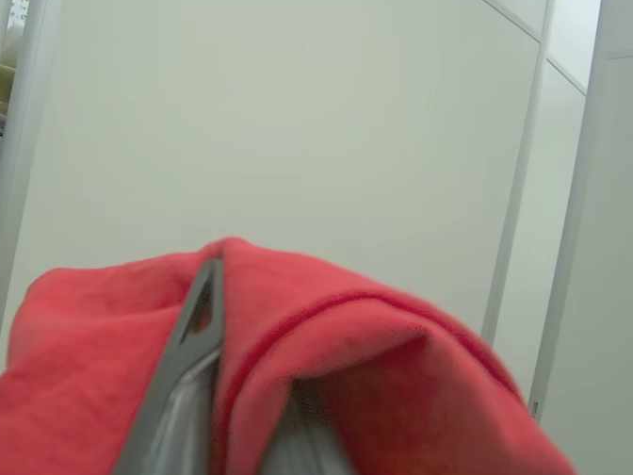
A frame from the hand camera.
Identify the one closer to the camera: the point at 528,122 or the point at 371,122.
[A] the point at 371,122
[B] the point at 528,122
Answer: A
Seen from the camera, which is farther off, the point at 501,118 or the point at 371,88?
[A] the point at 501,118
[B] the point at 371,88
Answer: A
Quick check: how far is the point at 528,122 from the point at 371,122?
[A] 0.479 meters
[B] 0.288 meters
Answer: A
